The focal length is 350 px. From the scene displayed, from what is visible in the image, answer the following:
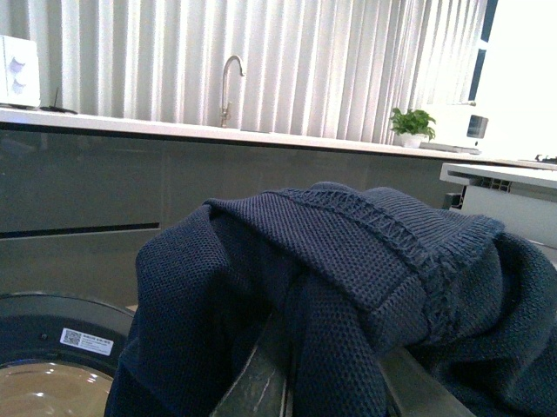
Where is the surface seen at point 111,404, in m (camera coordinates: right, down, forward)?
(-0.051, 0.059, 0.105)

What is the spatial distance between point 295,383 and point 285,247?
0.087ft

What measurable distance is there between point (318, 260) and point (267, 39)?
226.3 cm

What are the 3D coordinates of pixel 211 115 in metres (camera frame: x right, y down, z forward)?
(-0.377, -0.544, 1.943)

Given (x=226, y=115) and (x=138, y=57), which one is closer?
(x=138, y=57)

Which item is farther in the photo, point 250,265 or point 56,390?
point 56,390

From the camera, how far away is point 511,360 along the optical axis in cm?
7.9

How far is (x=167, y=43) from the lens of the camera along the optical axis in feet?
5.578

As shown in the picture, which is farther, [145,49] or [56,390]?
[145,49]

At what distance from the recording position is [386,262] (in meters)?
0.068

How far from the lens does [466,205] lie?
781 mm

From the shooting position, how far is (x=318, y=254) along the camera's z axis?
0.069m

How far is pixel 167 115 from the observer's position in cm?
178.7

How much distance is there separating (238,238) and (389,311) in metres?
0.043

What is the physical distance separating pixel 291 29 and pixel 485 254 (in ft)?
7.803

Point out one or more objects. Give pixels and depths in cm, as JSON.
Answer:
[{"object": "tap", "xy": [224, 112], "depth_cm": 194.0}, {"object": "clothes", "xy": [348, 278], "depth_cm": 6.5}]

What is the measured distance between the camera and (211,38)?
5.962ft

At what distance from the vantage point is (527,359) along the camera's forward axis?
80mm
